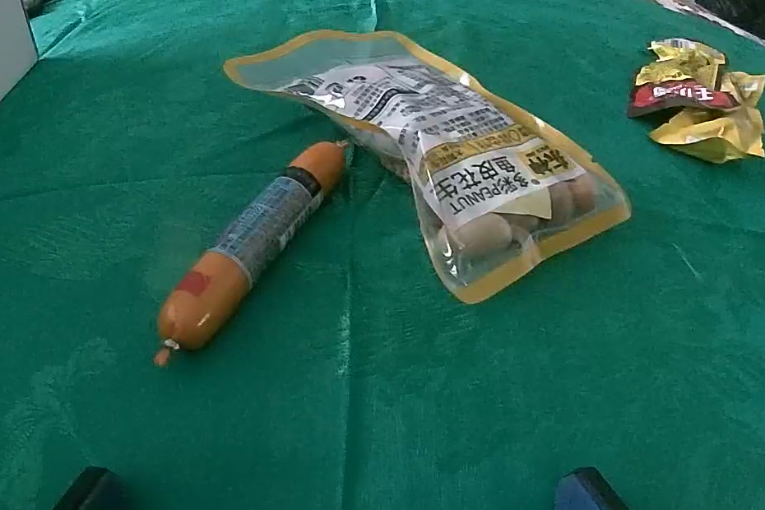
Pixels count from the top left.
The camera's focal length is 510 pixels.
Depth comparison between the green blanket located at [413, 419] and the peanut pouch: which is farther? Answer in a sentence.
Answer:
The peanut pouch is further away.
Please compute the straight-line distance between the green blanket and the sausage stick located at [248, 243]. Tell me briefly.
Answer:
Approximately 6.6 cm.
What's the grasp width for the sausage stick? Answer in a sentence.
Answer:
I'd put it at 1.6 cm.
